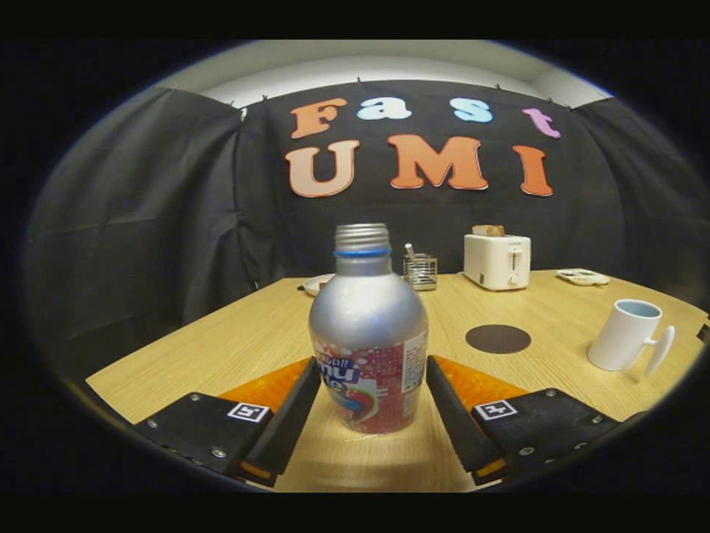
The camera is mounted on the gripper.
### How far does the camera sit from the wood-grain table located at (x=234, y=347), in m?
0.323 meters

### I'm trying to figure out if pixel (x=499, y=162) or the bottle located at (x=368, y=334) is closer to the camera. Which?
the bottle located at (x=368, y=334)

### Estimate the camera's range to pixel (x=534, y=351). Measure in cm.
24.2 centimeters

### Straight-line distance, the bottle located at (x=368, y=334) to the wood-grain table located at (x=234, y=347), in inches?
11.9 inches

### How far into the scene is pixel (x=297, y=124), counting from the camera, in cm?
87.8 centimeters

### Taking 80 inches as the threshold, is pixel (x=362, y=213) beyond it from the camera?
nope

